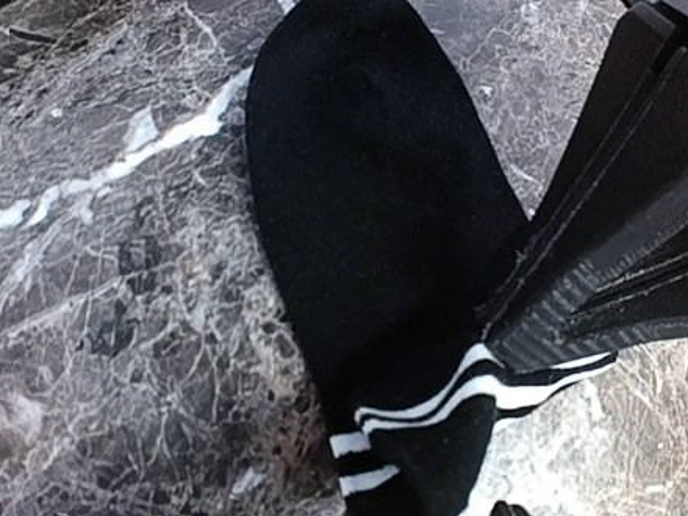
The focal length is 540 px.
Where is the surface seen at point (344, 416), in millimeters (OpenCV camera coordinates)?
(0, 36, 118)

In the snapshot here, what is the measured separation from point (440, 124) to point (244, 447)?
102mm

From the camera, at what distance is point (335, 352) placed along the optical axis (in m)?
0.124

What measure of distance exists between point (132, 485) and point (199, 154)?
0.269 feet

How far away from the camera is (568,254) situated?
0.093 metres

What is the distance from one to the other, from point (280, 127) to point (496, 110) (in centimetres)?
7.4

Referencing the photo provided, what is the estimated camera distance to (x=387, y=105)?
0.481 ft

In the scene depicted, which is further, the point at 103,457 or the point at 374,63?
the point at 374,63

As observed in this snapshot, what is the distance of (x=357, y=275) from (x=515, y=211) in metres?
0.055

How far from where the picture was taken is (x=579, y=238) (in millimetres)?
91

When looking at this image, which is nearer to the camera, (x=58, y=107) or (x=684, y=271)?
(x=684, y=271)

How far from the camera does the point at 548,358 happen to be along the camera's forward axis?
0.372 ft

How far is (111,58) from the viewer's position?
0.134 m

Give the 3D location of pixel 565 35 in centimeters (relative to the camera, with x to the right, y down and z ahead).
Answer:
(9.0, -9.1, 19.3)

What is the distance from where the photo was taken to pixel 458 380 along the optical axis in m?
0.116

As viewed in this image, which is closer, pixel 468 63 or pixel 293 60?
pixel 293 60

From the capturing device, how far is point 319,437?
0.119m

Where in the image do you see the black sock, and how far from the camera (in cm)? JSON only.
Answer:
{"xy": [361, 188], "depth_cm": 13.7}
